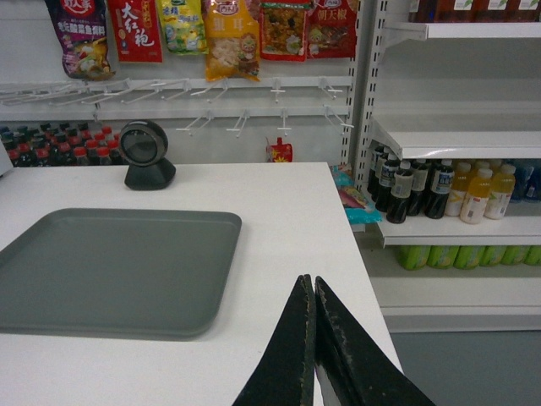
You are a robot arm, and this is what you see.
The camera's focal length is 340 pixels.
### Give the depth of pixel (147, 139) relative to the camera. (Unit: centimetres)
That's 65.2 cm.

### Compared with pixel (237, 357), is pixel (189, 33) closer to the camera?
no

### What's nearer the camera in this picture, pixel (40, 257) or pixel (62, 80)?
Pixel (40, 257) is nearer the lens.

